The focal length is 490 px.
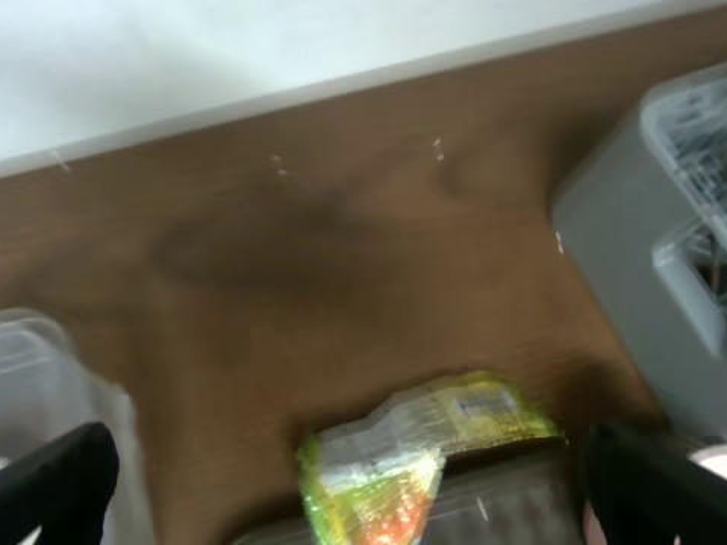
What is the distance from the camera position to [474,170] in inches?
14.20

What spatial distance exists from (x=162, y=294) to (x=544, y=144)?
29.3 cm

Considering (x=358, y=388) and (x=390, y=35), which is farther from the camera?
(x=390, y=35)

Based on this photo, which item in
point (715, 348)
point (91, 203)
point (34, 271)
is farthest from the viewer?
point (91, 203)

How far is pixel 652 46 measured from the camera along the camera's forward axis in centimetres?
42.5

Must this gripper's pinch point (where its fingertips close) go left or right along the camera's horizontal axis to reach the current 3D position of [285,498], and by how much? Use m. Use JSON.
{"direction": "left", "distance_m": 0.039}

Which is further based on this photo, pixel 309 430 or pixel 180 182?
pixel 180 182

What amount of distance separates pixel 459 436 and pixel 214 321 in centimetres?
16.0

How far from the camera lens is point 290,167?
353 mm

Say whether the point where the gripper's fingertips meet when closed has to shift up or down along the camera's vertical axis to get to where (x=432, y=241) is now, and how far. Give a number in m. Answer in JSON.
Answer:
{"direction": "up", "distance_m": 0.055}

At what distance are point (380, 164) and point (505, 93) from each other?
4.87 inches

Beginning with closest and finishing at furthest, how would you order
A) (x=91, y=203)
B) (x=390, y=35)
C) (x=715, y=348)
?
(x=715, y=348)
(x=91, y=203)
(x=390, y=35)

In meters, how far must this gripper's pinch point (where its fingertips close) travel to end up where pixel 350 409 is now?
0.197

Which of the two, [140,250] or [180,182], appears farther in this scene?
[180,182]

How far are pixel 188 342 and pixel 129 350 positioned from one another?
0.035 metres

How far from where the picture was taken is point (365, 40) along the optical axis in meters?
0.350

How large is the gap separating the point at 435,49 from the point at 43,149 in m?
0.297

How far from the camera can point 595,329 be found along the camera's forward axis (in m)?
0.316

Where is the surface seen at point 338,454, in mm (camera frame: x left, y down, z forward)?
(13, 93, 249)

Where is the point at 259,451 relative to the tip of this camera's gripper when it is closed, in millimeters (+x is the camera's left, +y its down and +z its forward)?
(55, 67, 179)

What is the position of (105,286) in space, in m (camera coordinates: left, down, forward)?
(0.164, 0.009, 0.307)

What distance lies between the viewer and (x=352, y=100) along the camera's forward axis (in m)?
0.381

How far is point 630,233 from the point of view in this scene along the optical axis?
0.284 m

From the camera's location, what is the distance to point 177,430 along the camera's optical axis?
0.276m

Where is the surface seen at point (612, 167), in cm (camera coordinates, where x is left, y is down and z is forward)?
(-14.1, -6.0, 28.2)

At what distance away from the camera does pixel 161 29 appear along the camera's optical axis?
11.45 inches

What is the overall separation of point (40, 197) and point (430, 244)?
27.0cm
